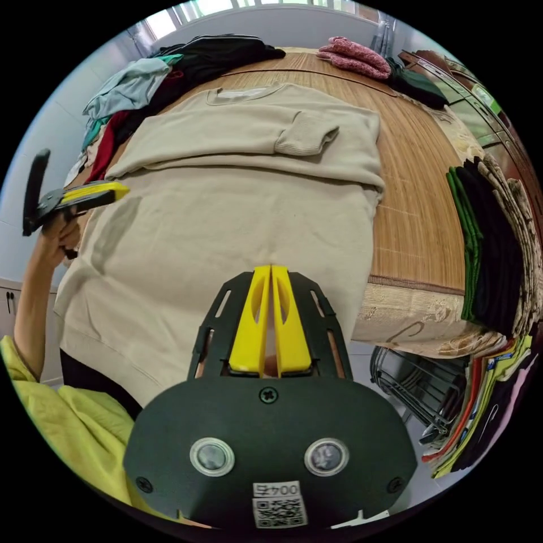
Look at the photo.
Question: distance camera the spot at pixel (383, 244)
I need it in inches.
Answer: 7 in

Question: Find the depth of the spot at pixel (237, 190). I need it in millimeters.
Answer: 211 mm

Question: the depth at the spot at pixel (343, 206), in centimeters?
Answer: 18 cm

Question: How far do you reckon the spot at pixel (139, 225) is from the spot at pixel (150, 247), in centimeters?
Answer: 6 cm

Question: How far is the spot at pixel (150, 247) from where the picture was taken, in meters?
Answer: 0.21 m

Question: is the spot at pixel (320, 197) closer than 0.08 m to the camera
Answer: No

